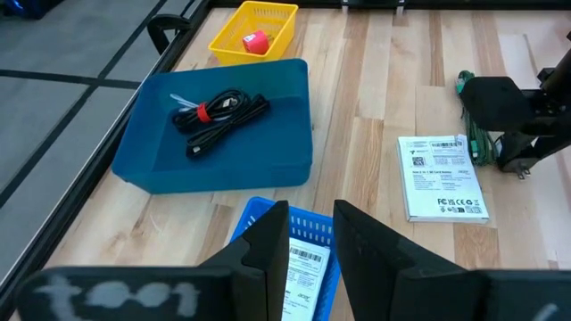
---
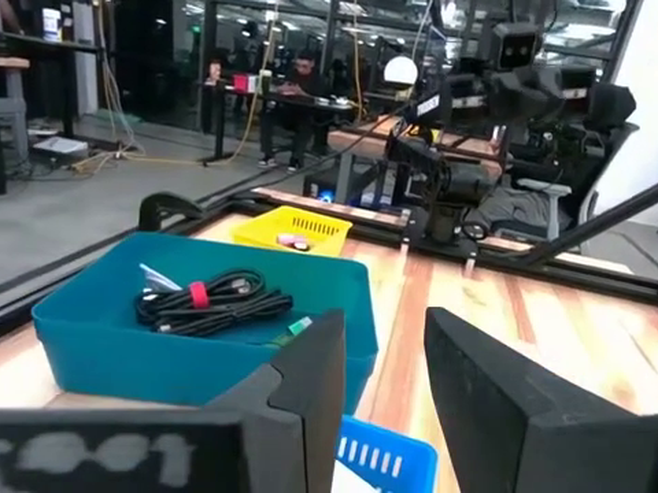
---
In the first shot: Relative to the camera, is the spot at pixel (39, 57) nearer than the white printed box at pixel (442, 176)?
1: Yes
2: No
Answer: 2
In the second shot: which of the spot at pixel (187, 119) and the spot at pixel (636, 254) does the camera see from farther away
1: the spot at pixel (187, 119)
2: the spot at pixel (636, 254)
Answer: 1
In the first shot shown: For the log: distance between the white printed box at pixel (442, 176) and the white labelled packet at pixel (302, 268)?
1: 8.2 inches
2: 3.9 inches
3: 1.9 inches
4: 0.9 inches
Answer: 1
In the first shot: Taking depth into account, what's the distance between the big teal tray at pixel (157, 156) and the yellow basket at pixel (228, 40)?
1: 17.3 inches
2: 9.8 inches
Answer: 2
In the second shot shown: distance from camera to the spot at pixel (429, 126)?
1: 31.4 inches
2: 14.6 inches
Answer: 1
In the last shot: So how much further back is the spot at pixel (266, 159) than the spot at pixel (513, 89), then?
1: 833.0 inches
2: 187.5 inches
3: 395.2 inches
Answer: 2
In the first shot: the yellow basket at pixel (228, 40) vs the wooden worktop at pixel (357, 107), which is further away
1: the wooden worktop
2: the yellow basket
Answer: 2
